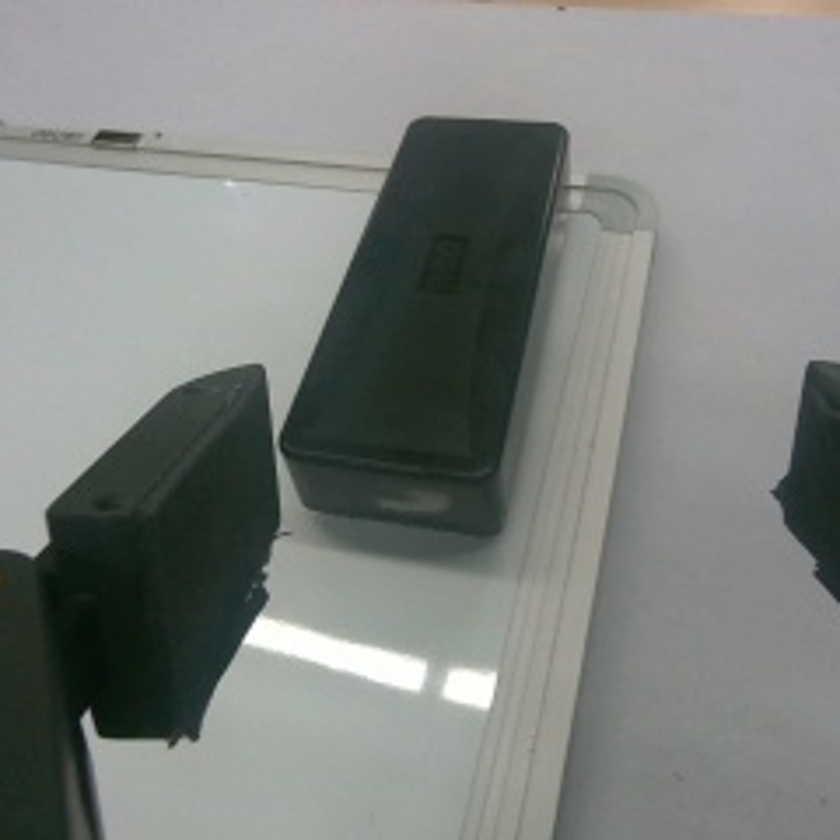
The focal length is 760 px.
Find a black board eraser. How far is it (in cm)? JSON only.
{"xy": [393, 435], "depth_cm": 16.7}
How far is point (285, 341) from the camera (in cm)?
22.8
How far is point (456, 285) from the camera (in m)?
0.192
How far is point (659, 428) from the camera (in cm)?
20.6
